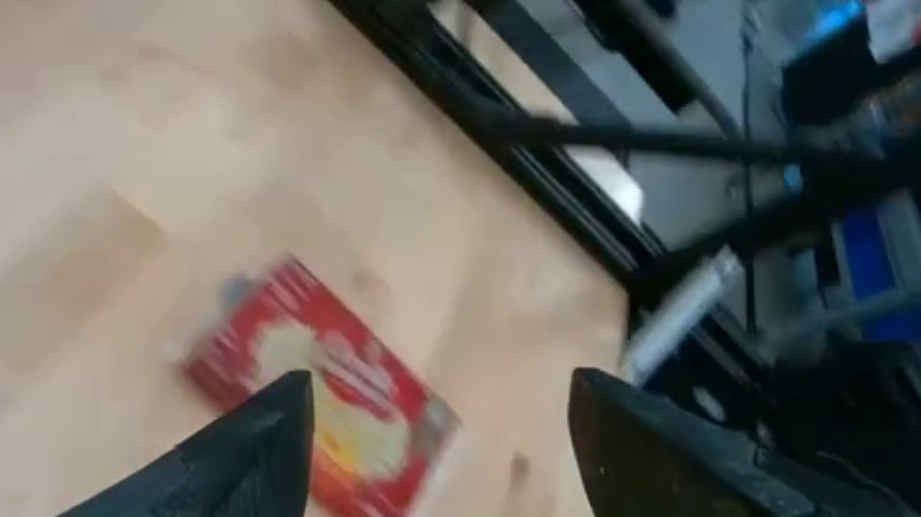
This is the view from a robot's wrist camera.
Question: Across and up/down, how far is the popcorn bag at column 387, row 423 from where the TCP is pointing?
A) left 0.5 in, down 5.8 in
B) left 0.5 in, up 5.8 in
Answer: A) left 0.5 in, down 5.8 in

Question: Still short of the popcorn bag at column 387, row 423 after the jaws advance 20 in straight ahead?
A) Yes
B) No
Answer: B) No

